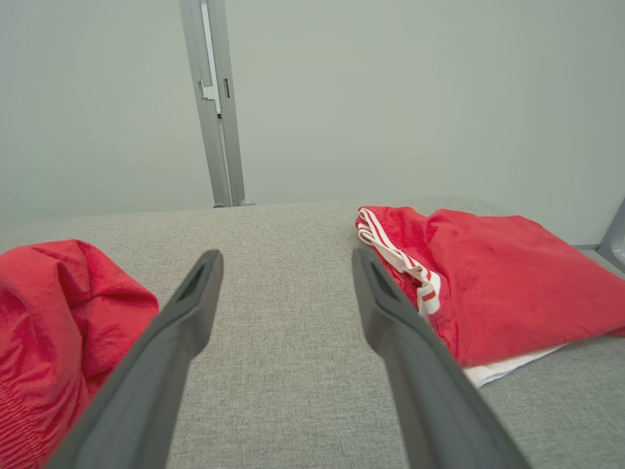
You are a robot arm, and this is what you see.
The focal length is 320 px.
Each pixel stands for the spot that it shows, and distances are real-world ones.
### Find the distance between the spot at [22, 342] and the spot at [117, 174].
It comes to 24.8 inches.

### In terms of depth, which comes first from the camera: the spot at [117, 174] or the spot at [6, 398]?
The nearer one is the spot at [6, 398].

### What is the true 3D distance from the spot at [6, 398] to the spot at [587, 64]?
I'd say 38.8 inches.

